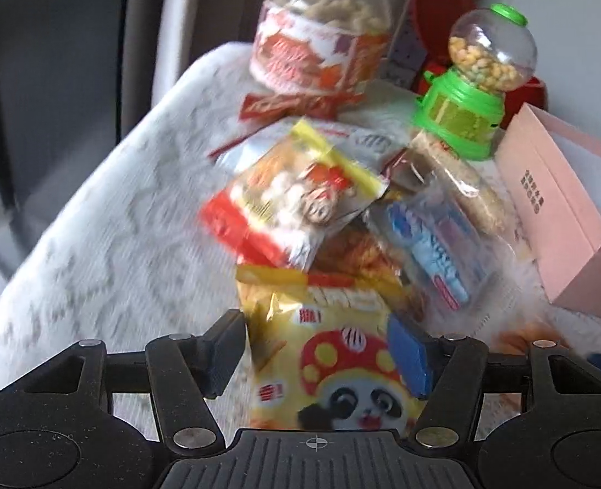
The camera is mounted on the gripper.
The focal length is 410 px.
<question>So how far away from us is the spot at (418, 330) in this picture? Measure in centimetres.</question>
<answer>11.8 cm, roughly.</answer>
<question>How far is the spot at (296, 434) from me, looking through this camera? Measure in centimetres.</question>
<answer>The spot at (296, 434) sits about 6.4 cm away.</answer>
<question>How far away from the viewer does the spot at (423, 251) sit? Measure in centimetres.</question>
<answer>20.7 cm, roughly.</answer>
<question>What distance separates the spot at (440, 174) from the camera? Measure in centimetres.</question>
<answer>Around 27.7 cm.</answer>
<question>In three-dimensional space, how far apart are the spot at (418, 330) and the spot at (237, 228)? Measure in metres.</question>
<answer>Best guess: 0.115 m.</answer>
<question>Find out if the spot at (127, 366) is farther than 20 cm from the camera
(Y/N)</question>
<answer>N</answer>
